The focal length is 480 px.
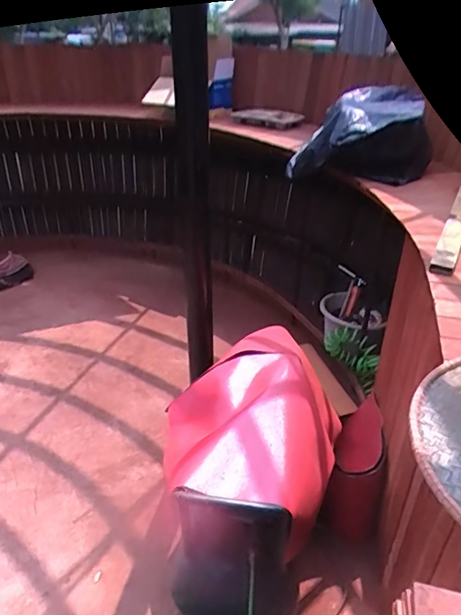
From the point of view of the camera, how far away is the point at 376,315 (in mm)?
1747

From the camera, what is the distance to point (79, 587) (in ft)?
4.26

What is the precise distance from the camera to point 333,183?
172.1 centimetres

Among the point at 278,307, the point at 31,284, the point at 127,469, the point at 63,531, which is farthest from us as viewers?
the point at 31,284

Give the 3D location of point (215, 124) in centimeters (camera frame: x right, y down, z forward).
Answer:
(-6.3, -78.8, 205.3)

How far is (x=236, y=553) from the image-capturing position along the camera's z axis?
103.2 cm

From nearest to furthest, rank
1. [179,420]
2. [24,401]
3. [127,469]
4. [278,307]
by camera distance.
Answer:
1. [179,420]
2. [127,469]
3. [24,401]
4. [278,307]

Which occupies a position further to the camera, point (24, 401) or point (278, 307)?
point (278, 307)

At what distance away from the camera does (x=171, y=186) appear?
267.0cm

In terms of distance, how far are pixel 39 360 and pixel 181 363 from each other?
2.160ft

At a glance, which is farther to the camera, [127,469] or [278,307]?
[278,307]

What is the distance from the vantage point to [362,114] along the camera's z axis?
4.750ft

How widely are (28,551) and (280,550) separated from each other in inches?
33.59

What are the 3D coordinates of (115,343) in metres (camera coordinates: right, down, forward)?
(-0.530, 0.167, 2.198)

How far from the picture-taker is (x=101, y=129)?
100.97 inches

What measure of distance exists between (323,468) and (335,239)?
1.25 meters

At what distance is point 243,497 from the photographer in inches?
32.29

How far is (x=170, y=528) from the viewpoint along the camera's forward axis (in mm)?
1426

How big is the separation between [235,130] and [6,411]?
1510 millimetres

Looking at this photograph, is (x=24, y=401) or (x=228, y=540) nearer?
(x=228, y=540)

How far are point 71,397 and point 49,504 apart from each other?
1.632 ft

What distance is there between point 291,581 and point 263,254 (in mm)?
1592

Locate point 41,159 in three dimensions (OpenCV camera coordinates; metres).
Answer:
(-1.002, -0.785, 2.529)
